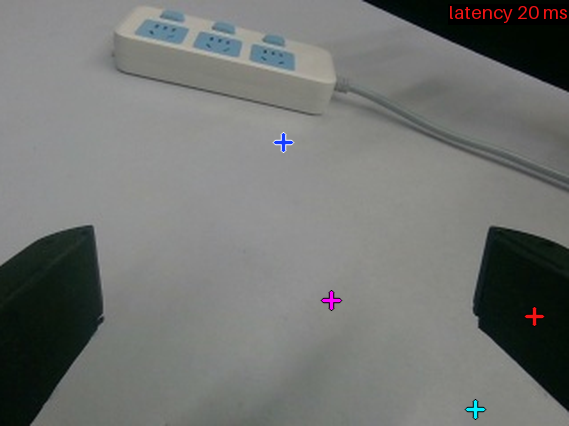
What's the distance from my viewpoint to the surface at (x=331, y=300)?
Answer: 0.186 metres
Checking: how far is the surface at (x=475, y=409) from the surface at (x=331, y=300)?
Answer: 0.073 metres
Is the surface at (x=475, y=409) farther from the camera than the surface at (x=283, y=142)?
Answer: no
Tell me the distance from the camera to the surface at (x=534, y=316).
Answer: 0.070 metres
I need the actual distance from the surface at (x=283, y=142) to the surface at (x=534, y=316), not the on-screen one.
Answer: 0.214 metres
